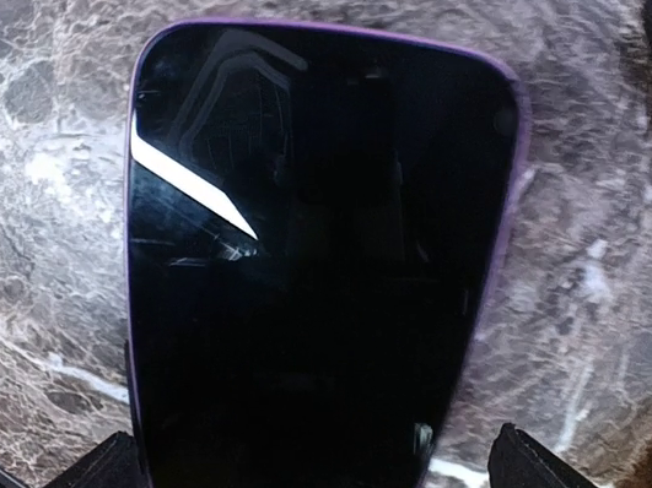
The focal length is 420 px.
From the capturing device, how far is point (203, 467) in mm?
94

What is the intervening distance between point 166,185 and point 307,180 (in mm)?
27

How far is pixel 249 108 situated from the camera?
0.232 ft

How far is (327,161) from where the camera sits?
74 mm

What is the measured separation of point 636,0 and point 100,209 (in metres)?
0.154

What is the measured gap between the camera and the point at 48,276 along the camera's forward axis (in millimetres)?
93

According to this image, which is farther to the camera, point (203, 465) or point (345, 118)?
point (203, 465)

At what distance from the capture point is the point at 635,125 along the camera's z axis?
91mm

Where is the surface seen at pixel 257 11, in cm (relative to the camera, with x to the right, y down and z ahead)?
(-1.5, -5.1, 8.2)

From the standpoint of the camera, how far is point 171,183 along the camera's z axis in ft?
0.247

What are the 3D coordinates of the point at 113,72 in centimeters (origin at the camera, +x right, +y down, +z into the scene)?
(-4.9, -4.0, 8.3)

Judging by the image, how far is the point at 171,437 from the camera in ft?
0.300

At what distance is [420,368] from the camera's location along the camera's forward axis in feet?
0.289

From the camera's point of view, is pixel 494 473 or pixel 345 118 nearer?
pixel 345 118

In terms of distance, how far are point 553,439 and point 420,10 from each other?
0.423 feet

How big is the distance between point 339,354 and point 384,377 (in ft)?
0.039

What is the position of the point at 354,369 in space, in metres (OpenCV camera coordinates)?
(0.006, 0.027, 0.087)

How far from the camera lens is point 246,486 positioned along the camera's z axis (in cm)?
9.6

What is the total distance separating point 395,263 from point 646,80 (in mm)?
91

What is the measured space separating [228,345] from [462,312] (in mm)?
49
